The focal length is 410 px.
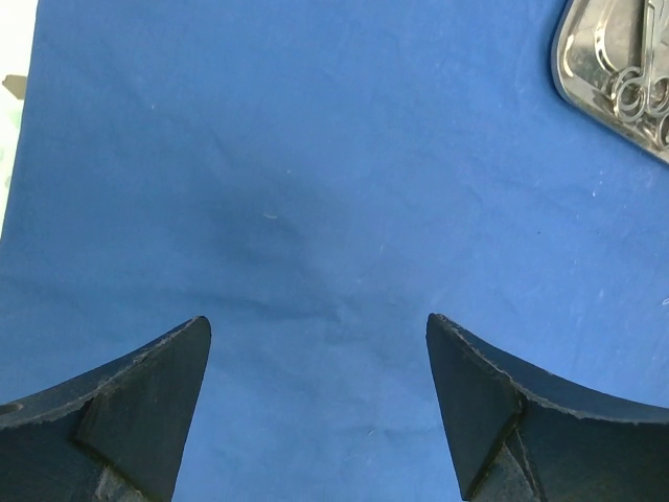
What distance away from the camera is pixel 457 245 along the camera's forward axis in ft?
0.898

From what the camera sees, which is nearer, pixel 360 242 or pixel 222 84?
pixel 222 84

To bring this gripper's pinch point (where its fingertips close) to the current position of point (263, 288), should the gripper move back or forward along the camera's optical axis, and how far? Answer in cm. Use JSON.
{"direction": "forward", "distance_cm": 9.3}

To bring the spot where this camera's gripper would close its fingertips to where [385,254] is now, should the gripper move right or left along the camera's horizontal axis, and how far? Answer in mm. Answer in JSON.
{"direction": "right", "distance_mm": 36}

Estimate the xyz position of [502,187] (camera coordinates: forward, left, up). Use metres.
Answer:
(0.272, -0.108, 0.045)

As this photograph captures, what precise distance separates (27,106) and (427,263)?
9.08 inches

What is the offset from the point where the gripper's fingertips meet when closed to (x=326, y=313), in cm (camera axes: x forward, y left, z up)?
(10.9, 0.1, -1.3)

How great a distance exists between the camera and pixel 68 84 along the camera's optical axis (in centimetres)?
18.8

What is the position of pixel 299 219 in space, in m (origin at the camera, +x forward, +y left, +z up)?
(0.237, 0.024, 0.020)

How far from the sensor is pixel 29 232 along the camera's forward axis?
19.8cm

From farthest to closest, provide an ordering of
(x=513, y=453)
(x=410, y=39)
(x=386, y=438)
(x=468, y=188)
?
(x=386, y=438), (x=468, y=188), (x=410, y=39), (x=513, y=453)

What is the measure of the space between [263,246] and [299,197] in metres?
0.035

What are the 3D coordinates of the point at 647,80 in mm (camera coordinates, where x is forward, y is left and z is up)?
(281, -214, 122)

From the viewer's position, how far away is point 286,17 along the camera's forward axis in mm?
209

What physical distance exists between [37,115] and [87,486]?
18.3 cm

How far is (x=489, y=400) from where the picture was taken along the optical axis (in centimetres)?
8.9

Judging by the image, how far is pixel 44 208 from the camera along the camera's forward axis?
19.8 centimetres

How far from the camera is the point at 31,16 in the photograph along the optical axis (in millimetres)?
179

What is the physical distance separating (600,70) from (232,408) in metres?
0.328

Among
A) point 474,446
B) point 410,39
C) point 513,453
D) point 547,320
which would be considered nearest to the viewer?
point 513,453

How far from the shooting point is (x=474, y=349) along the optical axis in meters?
0.106

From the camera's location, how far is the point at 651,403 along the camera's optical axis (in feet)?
1.245

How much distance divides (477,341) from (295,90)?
166mm

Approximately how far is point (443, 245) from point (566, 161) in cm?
10.7

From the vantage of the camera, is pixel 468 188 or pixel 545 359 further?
pixel 545 359

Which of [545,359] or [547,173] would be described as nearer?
[547,173]

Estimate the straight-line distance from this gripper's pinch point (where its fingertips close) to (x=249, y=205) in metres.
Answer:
0.103
